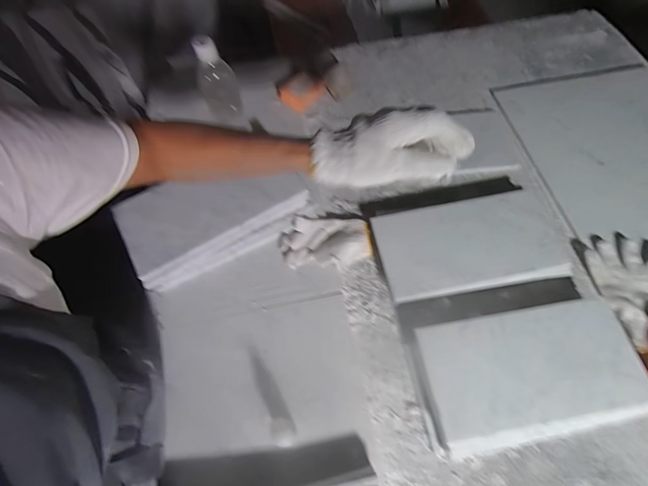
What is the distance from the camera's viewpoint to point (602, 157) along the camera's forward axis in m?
0.668

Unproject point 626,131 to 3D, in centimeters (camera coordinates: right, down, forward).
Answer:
(65.2, -24.0, 68.9)

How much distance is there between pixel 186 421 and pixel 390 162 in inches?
18.09

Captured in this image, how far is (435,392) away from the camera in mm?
479

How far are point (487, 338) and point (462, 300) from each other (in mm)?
88

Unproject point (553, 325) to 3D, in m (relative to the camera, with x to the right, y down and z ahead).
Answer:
(0.347, 0.125, 0.482)

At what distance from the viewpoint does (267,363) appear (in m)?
0.510

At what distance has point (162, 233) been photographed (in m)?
0.531

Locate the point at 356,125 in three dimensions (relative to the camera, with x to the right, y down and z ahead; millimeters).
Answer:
(31, -112, 304)

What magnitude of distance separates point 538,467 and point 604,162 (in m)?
0.598

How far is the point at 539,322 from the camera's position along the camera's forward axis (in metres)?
0.484

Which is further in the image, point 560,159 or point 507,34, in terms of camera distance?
point 507,34

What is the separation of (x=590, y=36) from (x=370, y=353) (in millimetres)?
1004

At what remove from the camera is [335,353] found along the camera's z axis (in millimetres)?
514

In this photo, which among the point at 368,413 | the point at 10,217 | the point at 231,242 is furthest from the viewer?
the point at 231,242

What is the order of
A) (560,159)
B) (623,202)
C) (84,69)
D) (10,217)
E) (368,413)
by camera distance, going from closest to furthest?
(10,217)
(368,413)
(623,202)
(560,159)
(84,69)

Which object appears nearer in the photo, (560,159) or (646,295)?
(646,295)

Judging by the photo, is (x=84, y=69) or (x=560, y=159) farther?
(x=84, y=69)

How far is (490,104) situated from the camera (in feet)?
2.413

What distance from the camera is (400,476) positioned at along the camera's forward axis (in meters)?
0.443

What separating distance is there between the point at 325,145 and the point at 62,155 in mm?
211

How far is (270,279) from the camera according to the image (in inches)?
21.45

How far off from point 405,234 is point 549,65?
0.637 metres
